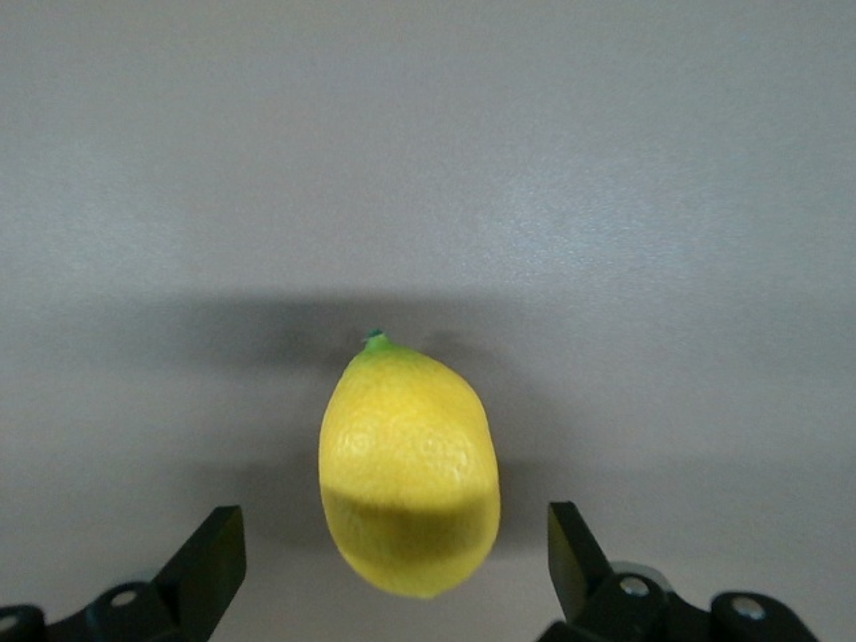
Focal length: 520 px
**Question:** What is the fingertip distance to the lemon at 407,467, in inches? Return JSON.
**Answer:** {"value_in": 0.9}

